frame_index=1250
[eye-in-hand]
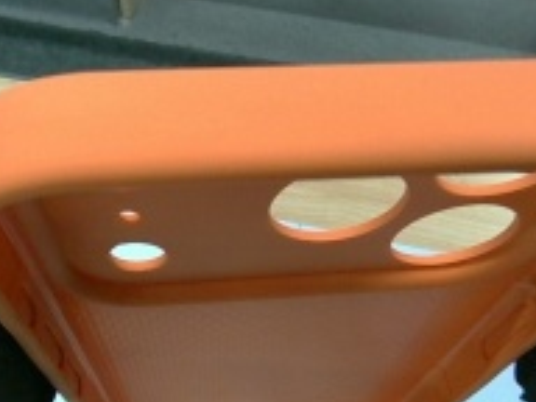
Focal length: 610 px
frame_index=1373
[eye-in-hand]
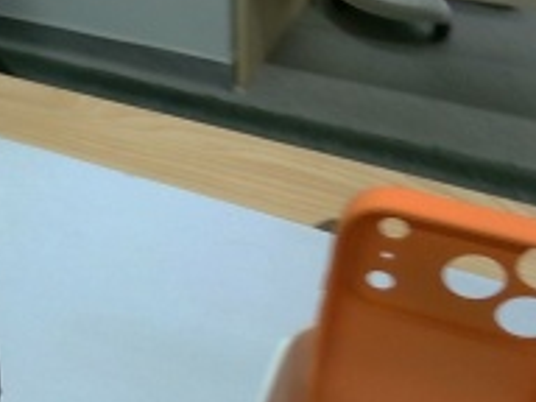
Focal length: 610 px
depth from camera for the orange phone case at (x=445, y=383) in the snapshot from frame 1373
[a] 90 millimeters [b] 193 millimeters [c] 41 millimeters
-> b
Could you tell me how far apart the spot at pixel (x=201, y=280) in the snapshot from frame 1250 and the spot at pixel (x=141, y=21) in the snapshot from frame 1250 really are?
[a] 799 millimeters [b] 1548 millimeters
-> b
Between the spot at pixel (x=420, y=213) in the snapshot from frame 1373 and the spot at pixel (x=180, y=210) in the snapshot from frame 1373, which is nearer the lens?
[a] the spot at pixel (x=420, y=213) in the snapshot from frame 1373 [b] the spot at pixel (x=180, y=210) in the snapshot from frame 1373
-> a
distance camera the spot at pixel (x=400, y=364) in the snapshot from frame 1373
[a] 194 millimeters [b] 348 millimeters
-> a
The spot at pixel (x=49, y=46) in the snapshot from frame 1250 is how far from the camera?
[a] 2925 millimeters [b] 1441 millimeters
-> b
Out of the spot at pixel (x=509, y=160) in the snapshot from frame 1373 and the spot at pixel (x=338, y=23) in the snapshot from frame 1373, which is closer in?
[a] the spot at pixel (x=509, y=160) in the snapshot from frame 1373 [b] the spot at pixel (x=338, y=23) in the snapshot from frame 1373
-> a
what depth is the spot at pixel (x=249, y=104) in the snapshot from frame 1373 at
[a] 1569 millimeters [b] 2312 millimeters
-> a
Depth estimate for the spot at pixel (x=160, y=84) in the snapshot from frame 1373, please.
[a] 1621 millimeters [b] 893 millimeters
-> a
